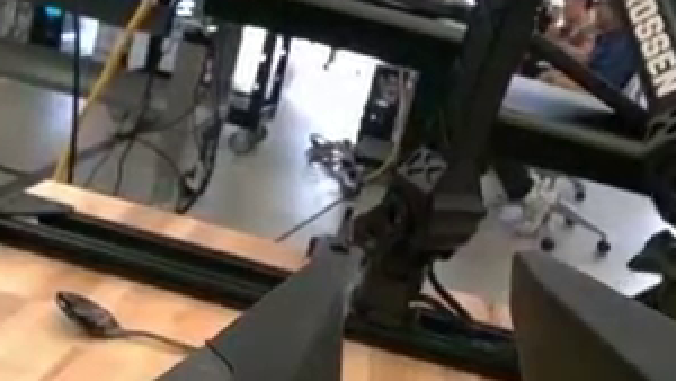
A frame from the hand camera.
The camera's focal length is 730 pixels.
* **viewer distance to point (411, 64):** 92 centimeters.
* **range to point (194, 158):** 280 centimeters.
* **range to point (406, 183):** 62 centimeters.
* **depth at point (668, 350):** 7 centimeters.
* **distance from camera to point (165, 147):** 253 centimeters.
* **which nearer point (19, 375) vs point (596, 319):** Point (596, 319).
